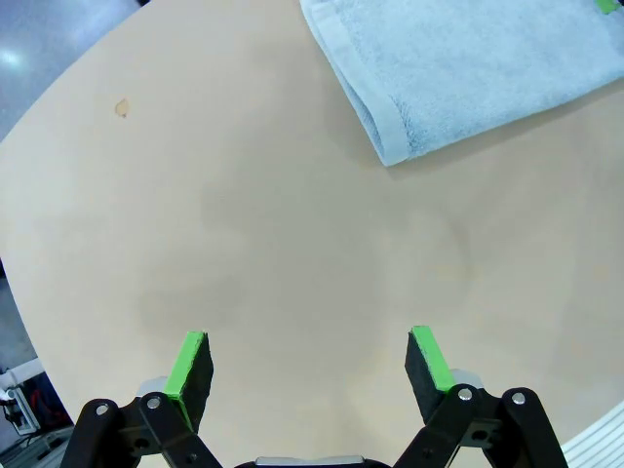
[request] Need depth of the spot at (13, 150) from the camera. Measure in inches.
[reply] About 12.2 inches.
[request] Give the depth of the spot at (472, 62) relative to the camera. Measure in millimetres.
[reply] About 244 millimetres.
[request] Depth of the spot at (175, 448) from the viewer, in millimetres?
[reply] About 72 millimetres.
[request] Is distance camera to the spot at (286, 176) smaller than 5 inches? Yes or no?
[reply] No.
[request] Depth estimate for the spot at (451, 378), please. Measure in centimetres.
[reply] About 10.2 centimetres.
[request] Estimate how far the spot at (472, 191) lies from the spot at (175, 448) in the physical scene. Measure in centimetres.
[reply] About 25.5 centimetres.
